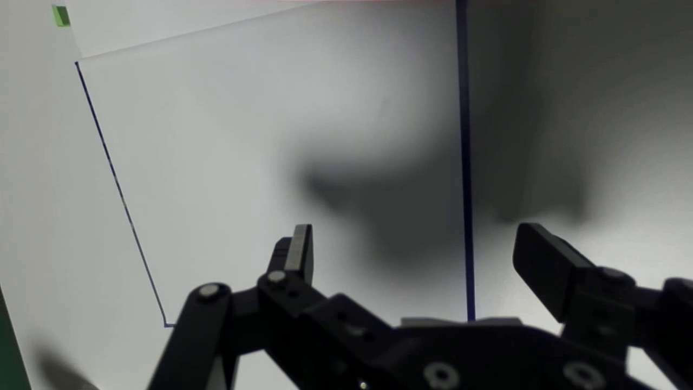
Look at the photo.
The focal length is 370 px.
Q1. How far away from the viewer does the spot at pixel (x=293, y=138) sit?
A1. Approx. 8.6 in.

Q2. Is the camera more than 20 in away from the spot at pixel (x=363, y=249)?
A2. No.

Q3. What's the distance to the spot at pixel (x=43, y=241) from the camera position?
A3. Approx. 13.5 in.

Q4. In terms of distance to the camera, which is greater: the spot at pixel (x=226, y=247) or the spot at pixel (x=155, y=306)?
A4. The spot at pixel (x=155, y=306).

